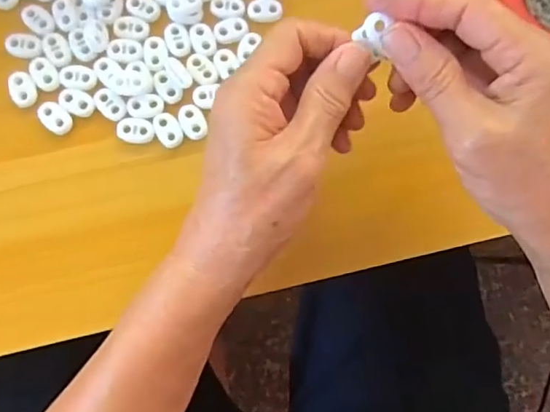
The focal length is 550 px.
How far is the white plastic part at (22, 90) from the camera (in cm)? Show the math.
Endpoints: (22, 71), (22, 108)
True size ≈ 2.3 cm
Apparent size = 108 − 71 = 37 px
Distance from the camera = focal length × true size / apparent size = 550 × 2.3 / 37 = 34.2 cm
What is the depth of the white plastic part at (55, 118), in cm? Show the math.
Endpoints: (40, 105), (69, 131)
True size ≈ 2.4 cm
Apparent size = √((69 − 40)² + (131 − 105)²) = 39 px
Distance from the camera = focal length × true size / apparent size = 550 × 2.4 / 39 = 33.8 cm
